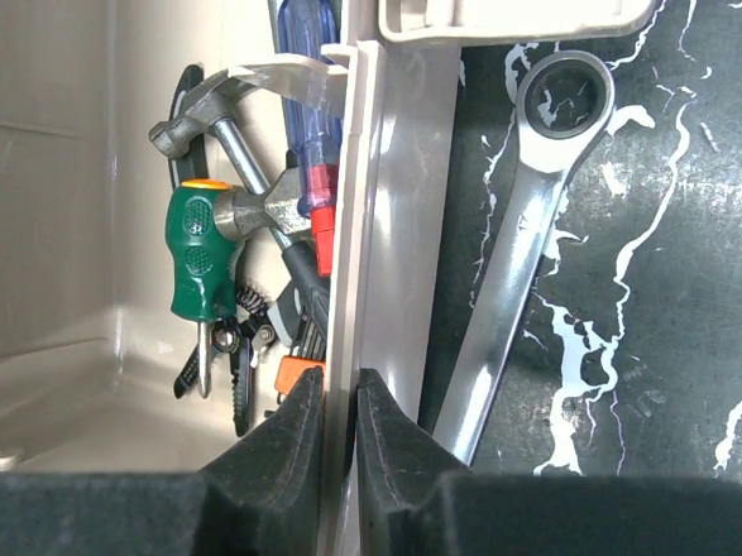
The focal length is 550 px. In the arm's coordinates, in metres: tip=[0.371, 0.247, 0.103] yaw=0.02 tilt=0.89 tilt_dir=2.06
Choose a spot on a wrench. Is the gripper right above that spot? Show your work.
Wrench: pixel (553, 151)
Where the gripper would land: (405, 350)
Offset right in the picture ~ 0.041 m
Offset up in the picture ~ 0.069 m
Picture right, in the arm's axes = (cos(yaw), sin(yaw)) = (cos(0.02), sin(0.02)) = (1.000, 0.020)
Picture up, in the arm's axes = (-sin(yaw), cos(yaw)) = (-0.020, 1.000)
Move = offset right * picture right + offset up * picture up = 0.041 * (1.000, 0.020) + 0.069 * (-0.020, 1.000) = (0.040, 0.070) m
New position = tip + move = (0.371, 0.247) + (0.040, 0.070) = (0.411, 0.317) m
Distance to move = sqrt(0.040**2 + 0.070**2) = 0.081 m
Lined up (within 0.02 m)? 0.081 >= 0.02, so no
